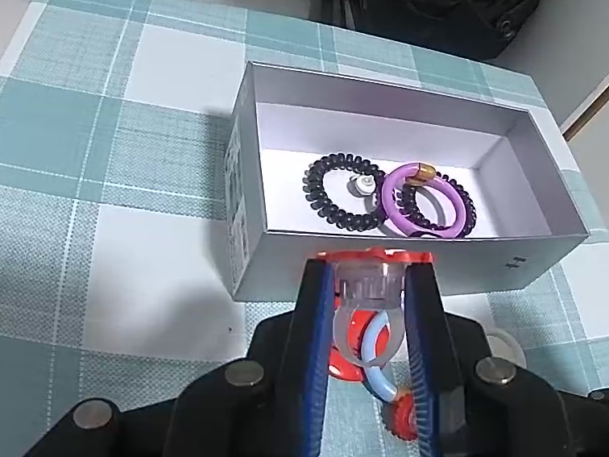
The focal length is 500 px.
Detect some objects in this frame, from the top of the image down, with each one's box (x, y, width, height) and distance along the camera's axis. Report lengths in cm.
1. grey open box: [225, 63, 362, 238], 26.7 cm
2. black spiral hair tie: [303, 153, 82, 79], 27.5 cm
3. purple hair tie: [379, 163, 88, 76], 27.7 cm
4. black spiral hair tie: [396, 172, 81, 67], 29.6 cm

